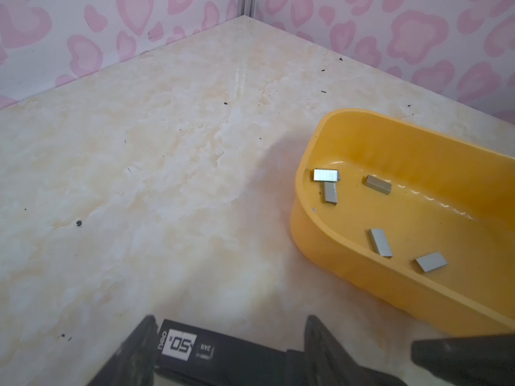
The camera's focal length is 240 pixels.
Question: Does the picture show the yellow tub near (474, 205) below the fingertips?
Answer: no

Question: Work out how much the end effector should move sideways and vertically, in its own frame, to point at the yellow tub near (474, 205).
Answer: 10.2 inches right and 1.3 inches down

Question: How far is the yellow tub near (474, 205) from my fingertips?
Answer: 11.9 inches

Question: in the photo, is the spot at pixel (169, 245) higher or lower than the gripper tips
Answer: higher

